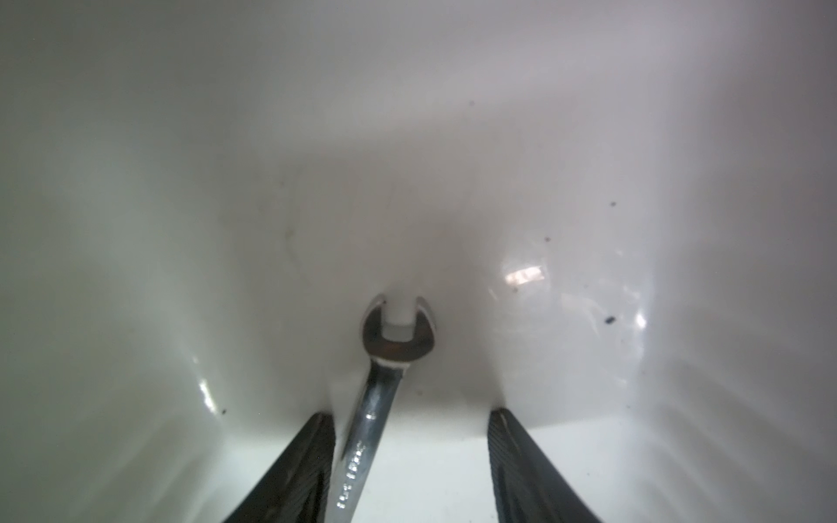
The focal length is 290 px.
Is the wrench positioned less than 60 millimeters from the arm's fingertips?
yes
